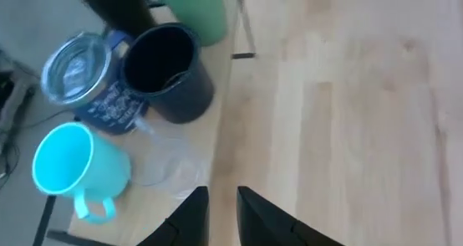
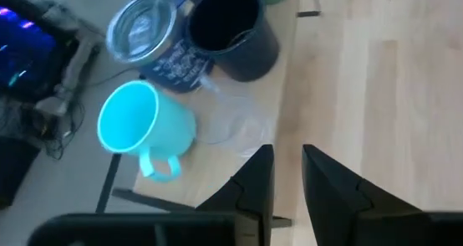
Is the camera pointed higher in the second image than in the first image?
no
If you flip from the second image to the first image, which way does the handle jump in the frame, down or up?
down
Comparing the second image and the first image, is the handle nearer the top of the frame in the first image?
no
